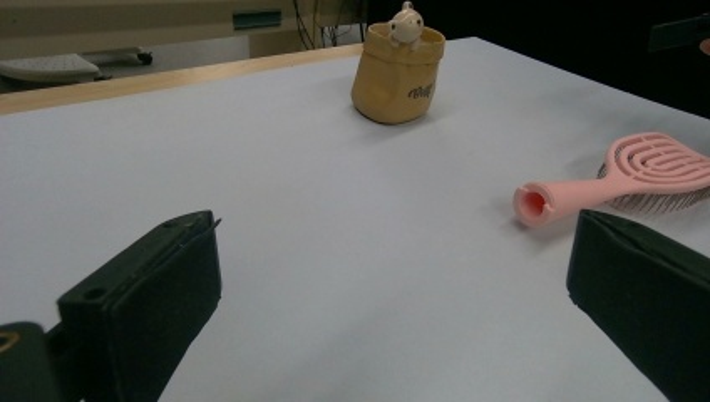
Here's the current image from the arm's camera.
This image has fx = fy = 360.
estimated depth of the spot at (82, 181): 24.5 cm
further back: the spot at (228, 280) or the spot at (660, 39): the spot at (660, 39)
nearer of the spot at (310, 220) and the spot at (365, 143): the spot at (310, 220)
